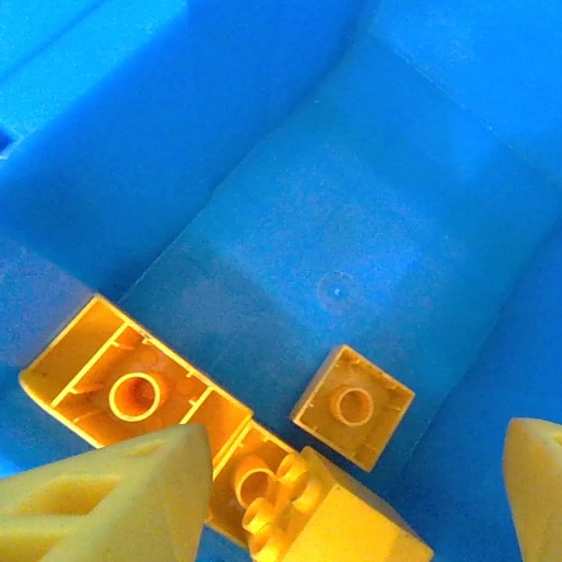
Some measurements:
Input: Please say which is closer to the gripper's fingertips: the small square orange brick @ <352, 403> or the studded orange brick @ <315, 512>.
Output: studded orange brick
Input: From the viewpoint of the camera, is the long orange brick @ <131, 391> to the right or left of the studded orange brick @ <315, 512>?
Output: left
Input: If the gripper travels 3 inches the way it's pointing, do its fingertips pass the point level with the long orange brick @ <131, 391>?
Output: yes
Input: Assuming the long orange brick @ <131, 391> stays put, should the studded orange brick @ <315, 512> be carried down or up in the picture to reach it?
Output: up
